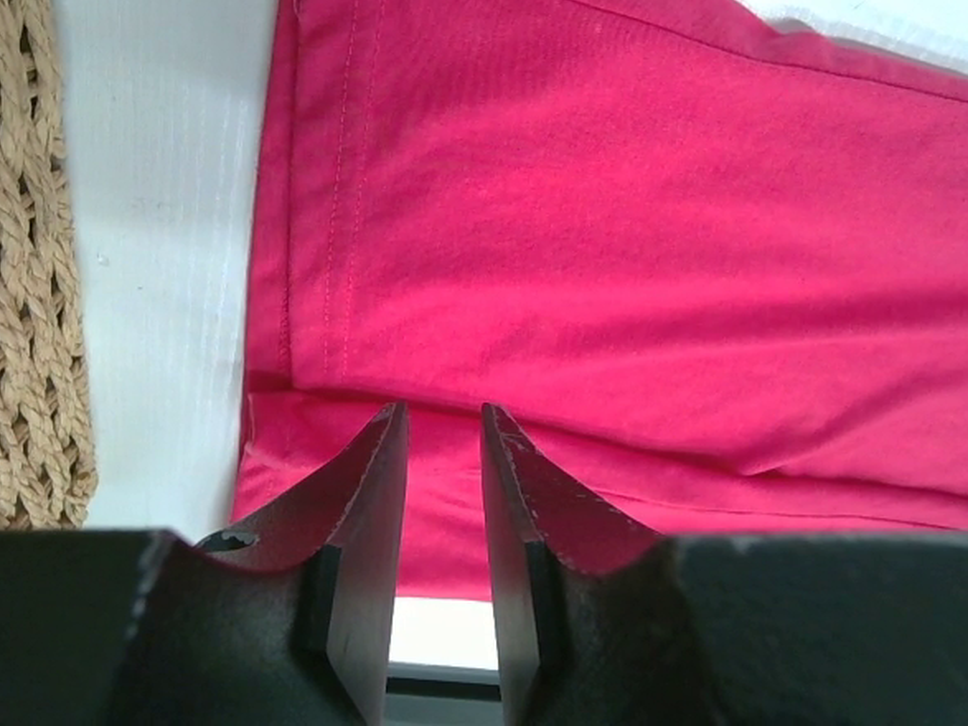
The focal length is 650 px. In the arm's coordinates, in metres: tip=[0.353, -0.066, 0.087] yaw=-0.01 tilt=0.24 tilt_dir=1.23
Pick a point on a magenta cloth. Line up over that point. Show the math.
Magenta cloth: at (640, 218)
Where the gripper would land: (427, 260)
Gap right in the image ~ 0.065 m
Gap up in the image ~ 0.014 m
Image right, in the arm's axes = (cos(yaw), sin(yaw)) = (cos(-0.01), sin(-0.01)) = (1.000, -0.010)
Image up, in the arm's axes = (-sin(yaw), cos(yaw)) = (0.010, 1.000)
Move = gap right * image right + gap up * image up = 0.065 * (1.000, -0.010) + 0.014 * (0.010, 1.000) = (0.065, 0.013) m
Target = tip + move = (0.353, -0.066) + (0.065, 0.013) = (0.418, -0.053) m
Distance to move = sqrt(0.065**2 + 0.013**2) = 0.066 m
Already lined up (within 0.02 m)? 0.066 >= 0.02, so no
